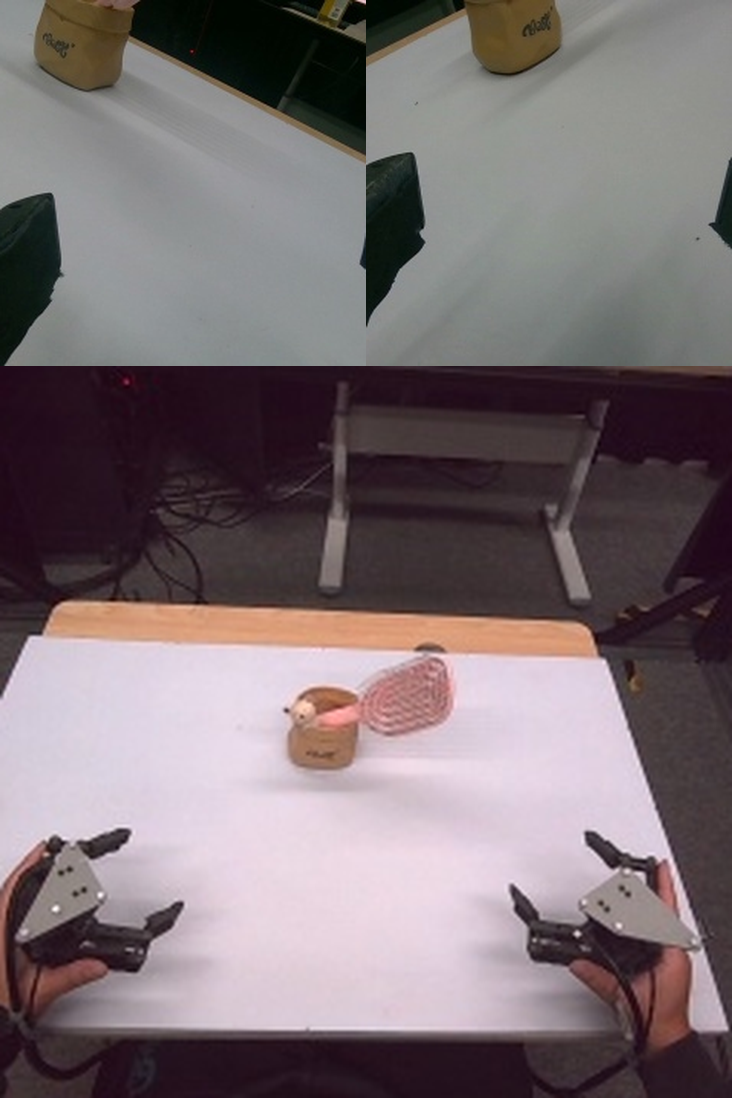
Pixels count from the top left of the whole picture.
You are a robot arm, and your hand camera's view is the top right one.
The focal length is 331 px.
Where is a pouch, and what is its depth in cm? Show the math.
Location: (516, 37)
Endpoints: (472, 37), (562, 37)
Apparent size = 562 − 472 = 90 px
Actual size ≈ 8.1 cm
Depth = focal length × actual size / apparent size = 331 × 8.1 / 90 = 29.8 cm
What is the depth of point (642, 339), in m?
0.122
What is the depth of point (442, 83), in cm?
31.4
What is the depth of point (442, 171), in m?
0.217
